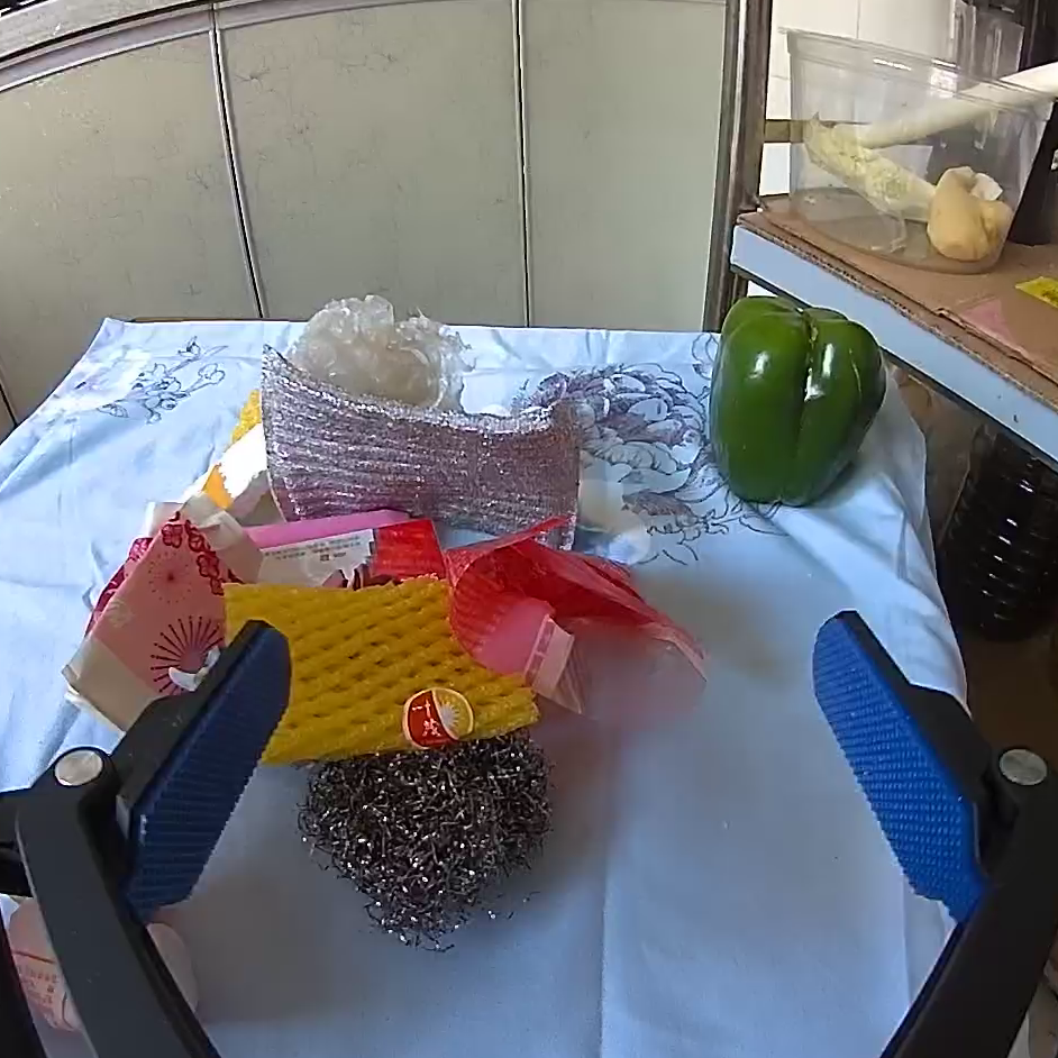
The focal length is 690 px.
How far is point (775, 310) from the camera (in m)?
0.283
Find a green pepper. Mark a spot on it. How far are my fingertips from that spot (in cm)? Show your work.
Where the fingertips would meet: at (555, 620), depth ≈ 12.9 cm
Green pepper: at (802, 375), depth ≈ 26.5 cm
Forward = object depth - fingertip depth = 26.5 - 12.9 = 13.6 cm
Right of the fingertips ≈ 10.0 cm
Down from the fingertips ≈ -5.8 cm
Distance = √(forward² + right² + down²) = √(13.6² + 10.0² + (-5.8)²) = 17.8 cm
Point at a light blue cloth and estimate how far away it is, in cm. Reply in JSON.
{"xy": [714, 948], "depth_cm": 14.8}
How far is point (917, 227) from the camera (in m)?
0.472
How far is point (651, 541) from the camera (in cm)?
28.7
